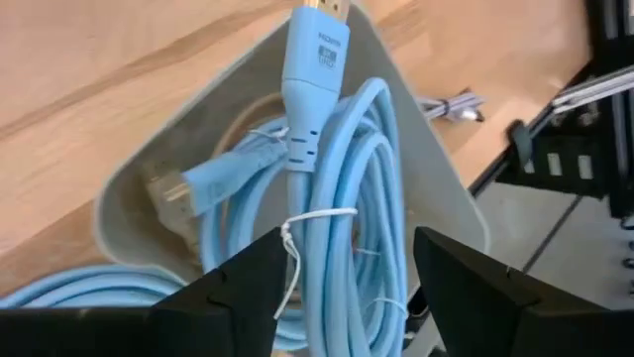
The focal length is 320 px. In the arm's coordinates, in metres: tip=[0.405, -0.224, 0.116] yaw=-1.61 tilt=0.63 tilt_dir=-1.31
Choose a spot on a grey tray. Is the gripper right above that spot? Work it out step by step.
Grey tray: at (435, 170)
Spot straight below the gripper: (232, 185)
Error right in the image: about 0.105 m
Error up in the image: about 0.010 m
Image right, in the arm's axes = (cos(yaw), sin(yaw)) = (cos(-1.61), sin(-1.61)) = (-0.039, -0.999)
Image up, in the arm's axes = (-sin(yaw), cos(yaw)) = (0.999, -0.039)
Move = error right * image right + error up * image up = 0.105 * (-0.039, -0.999) + 0.010 * (0.999, -0.039) = (0.006, -0.105) m
Target = tip + move = (0.405, -0.224) + (0.006, -0.105) = (0.411, -0.329) m
Distance to move = sqrt(0.006^2 + (-0.105)^2) = 0.105 m
Lined up (within 0.02 m)? 0.105 >= 0.02, so no
